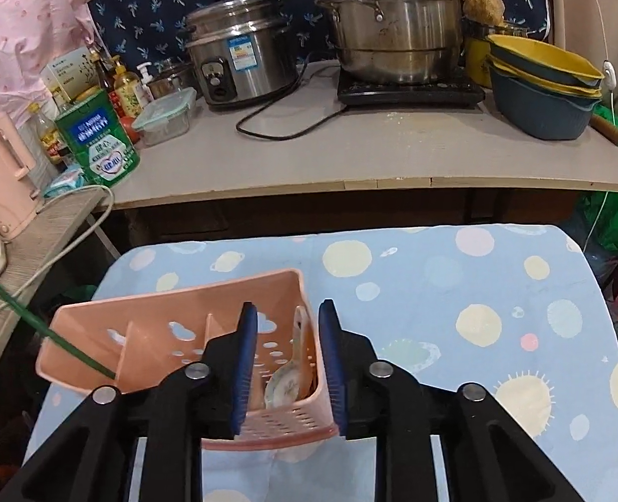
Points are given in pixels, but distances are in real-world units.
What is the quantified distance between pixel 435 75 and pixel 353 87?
160 mm

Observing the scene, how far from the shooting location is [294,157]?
1.489 feet

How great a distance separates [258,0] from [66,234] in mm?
601

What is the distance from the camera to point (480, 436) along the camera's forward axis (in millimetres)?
53

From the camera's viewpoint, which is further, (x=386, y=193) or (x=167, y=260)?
(x=386, y=193)

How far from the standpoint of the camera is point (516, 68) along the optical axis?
34.3 centimetres

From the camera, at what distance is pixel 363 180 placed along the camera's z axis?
15.36 inches

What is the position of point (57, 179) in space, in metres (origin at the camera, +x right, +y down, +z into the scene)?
(-0.612, -0.169, 0.555)

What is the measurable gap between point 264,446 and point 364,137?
437 mm

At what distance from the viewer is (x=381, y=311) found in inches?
11.47

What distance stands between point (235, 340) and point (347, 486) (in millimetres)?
187

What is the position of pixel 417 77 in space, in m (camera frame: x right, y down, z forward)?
(0.201, -0.310, 0.472)

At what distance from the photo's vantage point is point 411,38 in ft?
1.341

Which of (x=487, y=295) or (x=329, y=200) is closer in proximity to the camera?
(x=487, y=295)

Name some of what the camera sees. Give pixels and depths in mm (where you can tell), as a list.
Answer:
- white ceramic spoon (288,380)
- blue dotted cloth (461,280): 294 mm
- pink utensil caddy (146,340): 192 mm

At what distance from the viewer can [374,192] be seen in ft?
1.517

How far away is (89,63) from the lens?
0.725 meters

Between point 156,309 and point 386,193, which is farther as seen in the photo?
point 386,193
